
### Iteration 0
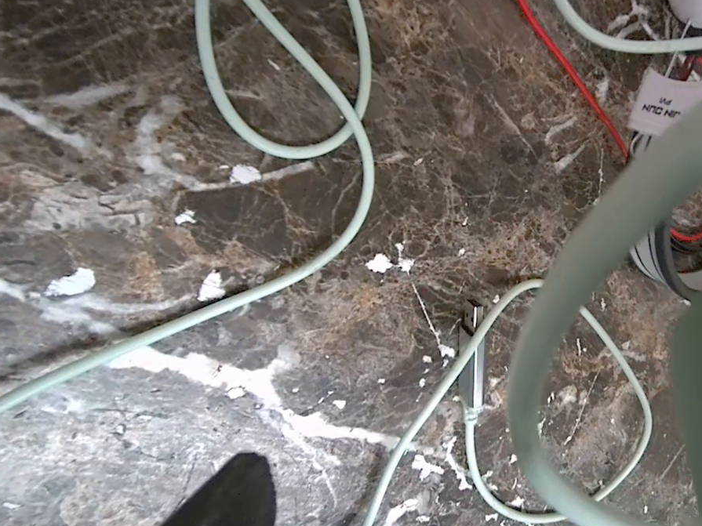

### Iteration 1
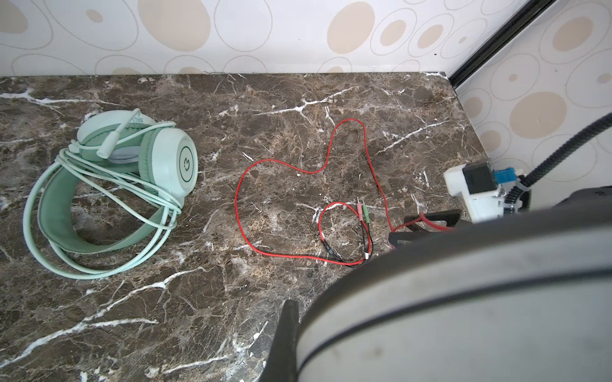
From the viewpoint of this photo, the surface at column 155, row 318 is 31 cm away.
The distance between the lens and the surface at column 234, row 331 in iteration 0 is 22 cm.
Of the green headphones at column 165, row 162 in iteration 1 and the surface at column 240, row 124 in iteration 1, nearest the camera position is the green headphones at column 165, row 162 in iteration 1.
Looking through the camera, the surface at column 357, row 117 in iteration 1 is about 51 cm away.
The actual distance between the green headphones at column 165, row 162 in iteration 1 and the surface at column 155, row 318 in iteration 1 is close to 21 cm.
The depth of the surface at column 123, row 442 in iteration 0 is 22 cm.
